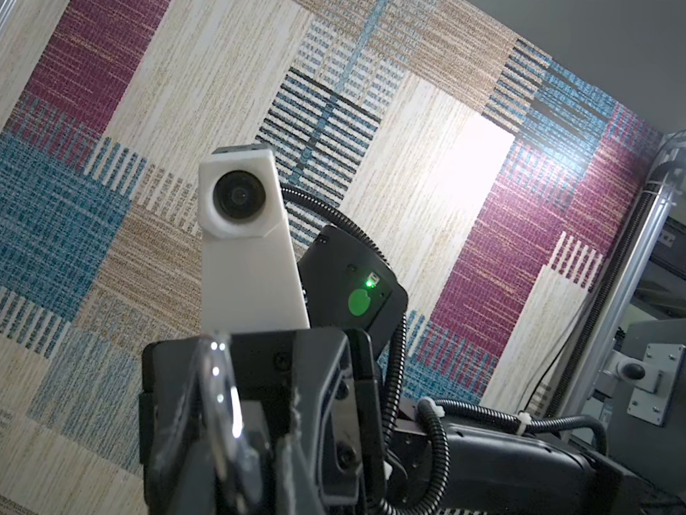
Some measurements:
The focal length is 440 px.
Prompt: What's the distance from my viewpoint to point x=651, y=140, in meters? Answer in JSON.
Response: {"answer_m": 0.84}

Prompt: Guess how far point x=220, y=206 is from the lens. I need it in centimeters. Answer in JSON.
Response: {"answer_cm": 18}

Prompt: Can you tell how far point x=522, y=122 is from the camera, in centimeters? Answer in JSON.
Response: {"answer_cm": 76}

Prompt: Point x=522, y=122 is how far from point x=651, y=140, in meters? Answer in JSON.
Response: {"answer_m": 0.23}

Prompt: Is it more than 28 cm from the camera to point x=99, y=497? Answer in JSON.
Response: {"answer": true}

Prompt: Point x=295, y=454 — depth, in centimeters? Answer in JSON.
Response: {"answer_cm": 9}

